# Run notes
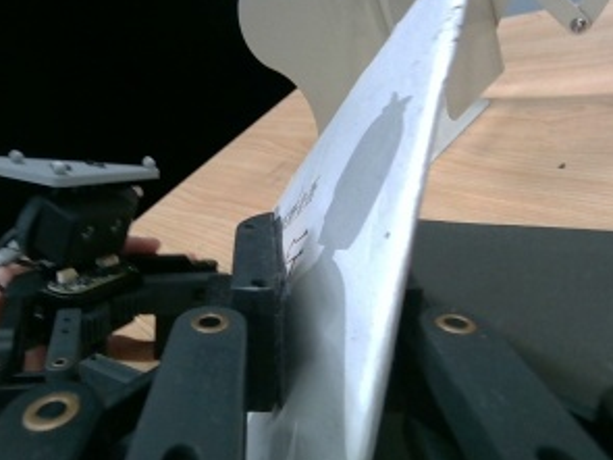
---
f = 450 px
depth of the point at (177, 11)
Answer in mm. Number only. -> 924
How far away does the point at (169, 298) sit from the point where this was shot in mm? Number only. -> 225
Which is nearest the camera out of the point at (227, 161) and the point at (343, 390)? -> point at (343, 390)
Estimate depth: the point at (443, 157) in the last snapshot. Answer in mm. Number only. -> 346
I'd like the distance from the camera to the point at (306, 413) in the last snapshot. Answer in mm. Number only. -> 78
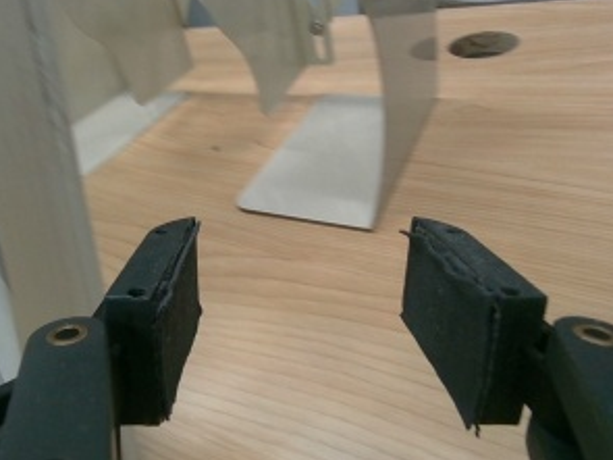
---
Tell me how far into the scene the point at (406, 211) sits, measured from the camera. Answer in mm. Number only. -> 231
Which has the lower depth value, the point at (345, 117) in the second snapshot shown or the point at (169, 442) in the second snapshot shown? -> point at (169, 442) in the second snapshot shown
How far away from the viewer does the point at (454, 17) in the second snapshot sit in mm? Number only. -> 402
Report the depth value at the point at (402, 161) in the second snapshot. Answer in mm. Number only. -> 251
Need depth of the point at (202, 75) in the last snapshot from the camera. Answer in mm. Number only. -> 423
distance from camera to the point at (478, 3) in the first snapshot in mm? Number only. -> 318
